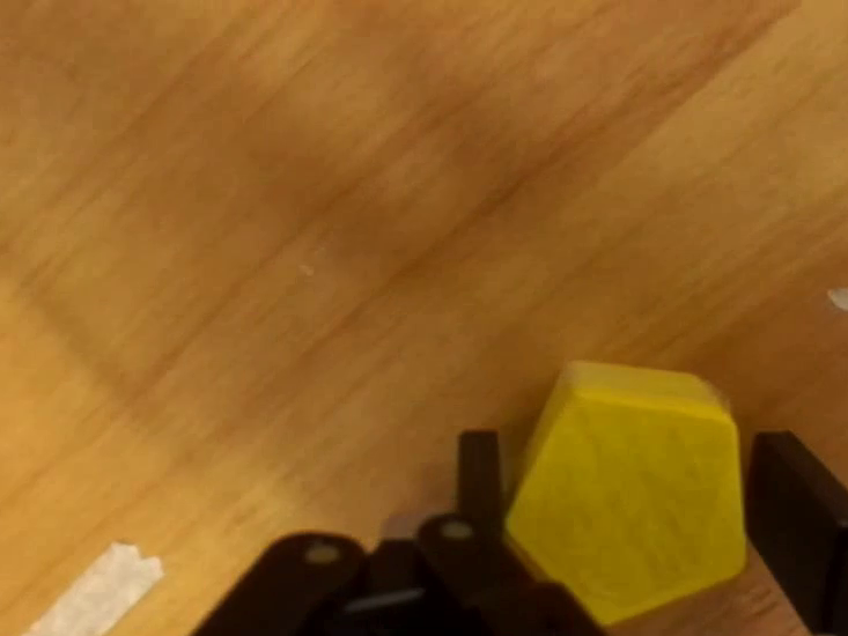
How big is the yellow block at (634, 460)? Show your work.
True size: about 4.9 cm
Edge pixels: (617, 620), (645, 369)
Size in the image = sqrt((645 - 617)^2 + (620 - 369)^2) = 253 px
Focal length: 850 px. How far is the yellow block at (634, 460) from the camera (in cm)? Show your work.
Depth = focal length * true size / size in the image = 850 * 4.9 / 253 = 16.5 cm
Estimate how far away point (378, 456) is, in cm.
18.8
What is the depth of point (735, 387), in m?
0.178
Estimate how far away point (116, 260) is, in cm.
18.5
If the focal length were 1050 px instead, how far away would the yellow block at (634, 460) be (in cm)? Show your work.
Depth = focal length * true size / size in the image = 1050 * 4.9 / 253 = 20.3 cm
